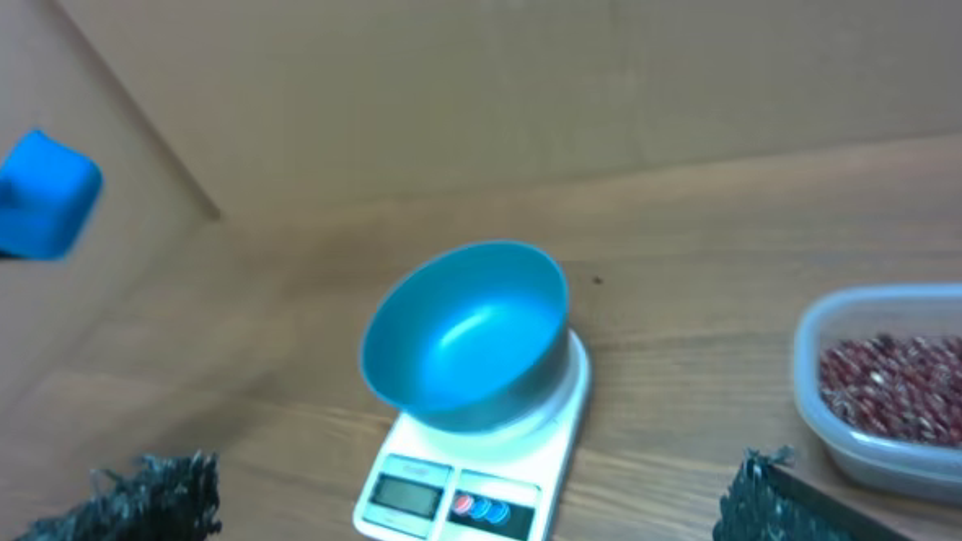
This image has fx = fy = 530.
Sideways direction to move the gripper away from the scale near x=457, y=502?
Right
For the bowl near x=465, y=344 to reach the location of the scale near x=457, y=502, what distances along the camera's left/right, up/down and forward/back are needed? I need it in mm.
4 millimetres to the left, then 105 millimetres down, then 87 millimetres back
